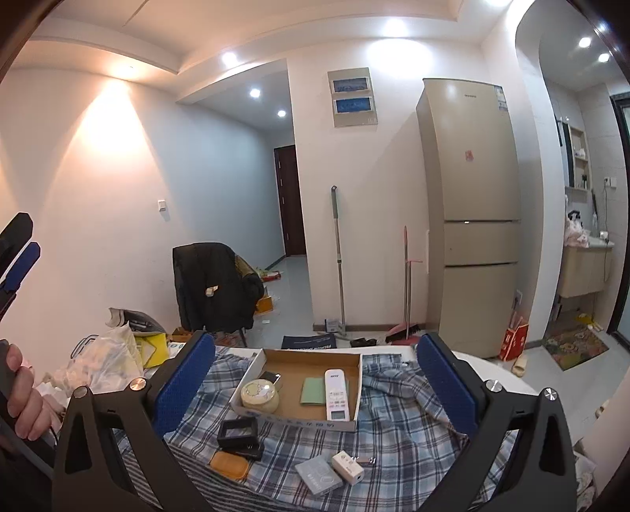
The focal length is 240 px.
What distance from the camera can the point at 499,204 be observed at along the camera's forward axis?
1017 millimetres

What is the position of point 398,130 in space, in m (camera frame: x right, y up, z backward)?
(0.613, 0.962, -1.488)

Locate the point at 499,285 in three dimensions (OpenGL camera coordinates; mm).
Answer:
(1113, -133, -1134)

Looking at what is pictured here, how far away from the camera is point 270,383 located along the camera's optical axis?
43.3 centimetres

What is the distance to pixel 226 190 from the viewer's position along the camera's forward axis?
9.562ft

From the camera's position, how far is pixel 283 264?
169.49 inches

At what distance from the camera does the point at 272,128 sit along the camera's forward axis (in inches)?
149.92

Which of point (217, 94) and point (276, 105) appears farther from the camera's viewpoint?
point (276, 105)

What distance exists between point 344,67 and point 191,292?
205.9 cm

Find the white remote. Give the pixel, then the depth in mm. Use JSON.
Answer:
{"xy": [336, 394], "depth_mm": 420}

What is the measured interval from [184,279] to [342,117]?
1.632 meters

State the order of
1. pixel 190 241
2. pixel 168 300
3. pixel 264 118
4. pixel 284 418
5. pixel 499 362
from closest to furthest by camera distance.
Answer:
1. pixel 284 418
2. pixel 499 362
3. pixel 168 300
4. pixel 190 241
5. pixel 264 118

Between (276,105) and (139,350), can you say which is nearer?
(139,350)

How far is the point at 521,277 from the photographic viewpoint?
1.272 metres

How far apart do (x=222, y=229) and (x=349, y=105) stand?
207.1cm

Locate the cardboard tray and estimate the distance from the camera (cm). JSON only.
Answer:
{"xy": [272, 357], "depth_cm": 55.5}

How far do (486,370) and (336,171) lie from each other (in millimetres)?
1586

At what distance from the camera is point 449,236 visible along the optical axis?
1.162m

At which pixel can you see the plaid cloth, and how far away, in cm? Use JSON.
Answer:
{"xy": [394, 418], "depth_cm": 36.3}

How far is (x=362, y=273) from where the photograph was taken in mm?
1832
